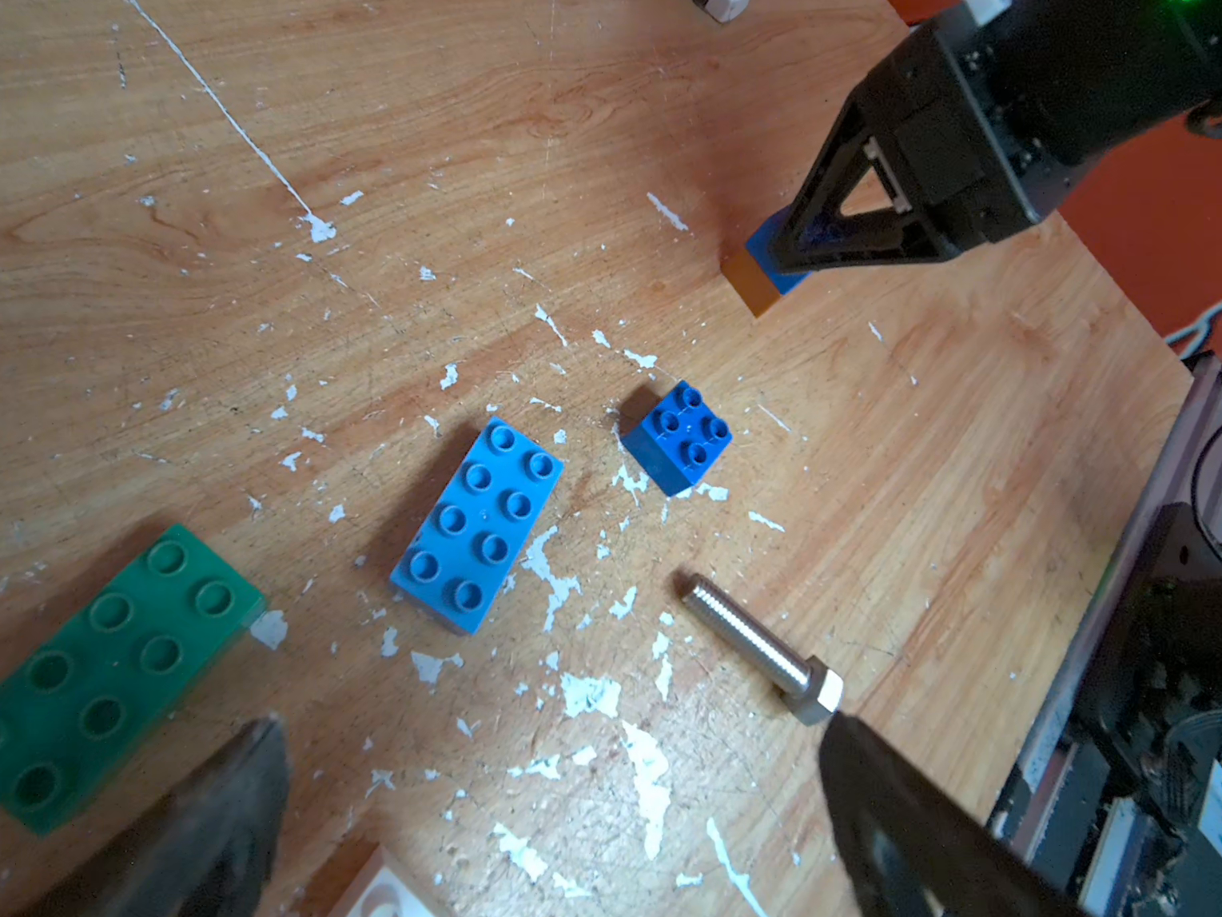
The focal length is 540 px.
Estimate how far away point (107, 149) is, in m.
0.197
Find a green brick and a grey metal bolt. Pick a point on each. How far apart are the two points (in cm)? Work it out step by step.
Green brick: at (45, 739), depth: about 12.8 cm
Grey metal bolt: at (807, 682), depth: about 20.2 cm
Offset in the image plane: about 21.8 cm
Depth offset = 20.2 - 12.8 = 7.4 cm
Distance = sqrt(offset in the image plane^2 + depth offset^2) = sqrt(21.8^2 + 7.4^2) = 23.0 cm
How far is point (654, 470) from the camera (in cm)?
22.5
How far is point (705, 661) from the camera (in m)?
0.209
